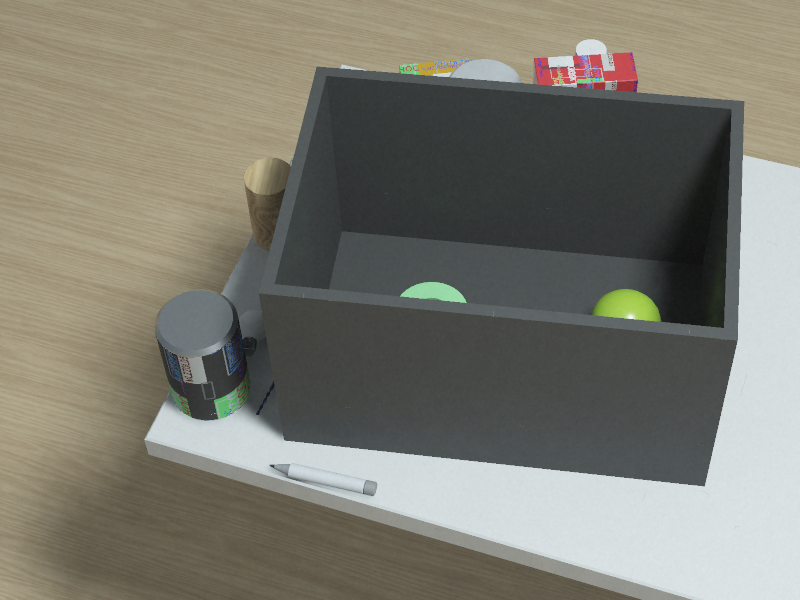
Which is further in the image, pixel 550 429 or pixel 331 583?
pixel 331 583

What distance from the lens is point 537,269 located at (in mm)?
1567

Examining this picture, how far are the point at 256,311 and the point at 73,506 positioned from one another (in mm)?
802

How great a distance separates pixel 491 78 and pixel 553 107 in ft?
0.557

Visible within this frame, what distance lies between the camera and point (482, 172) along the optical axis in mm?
1504

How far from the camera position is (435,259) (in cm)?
157.9

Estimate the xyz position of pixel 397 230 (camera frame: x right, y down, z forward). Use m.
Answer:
(-0.002, -0.069, 1.591)

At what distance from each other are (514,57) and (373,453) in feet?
4.555

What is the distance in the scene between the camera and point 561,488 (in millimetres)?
1419

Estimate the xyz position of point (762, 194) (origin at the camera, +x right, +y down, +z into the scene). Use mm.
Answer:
(367, -107, 1619)

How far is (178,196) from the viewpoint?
2541 millimetres

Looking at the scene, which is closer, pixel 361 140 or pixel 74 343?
pixel 361 140

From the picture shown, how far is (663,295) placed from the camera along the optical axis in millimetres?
1542

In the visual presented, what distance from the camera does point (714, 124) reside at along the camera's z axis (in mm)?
1409

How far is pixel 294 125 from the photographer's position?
103.40 inches

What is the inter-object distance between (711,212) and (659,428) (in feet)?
0.826
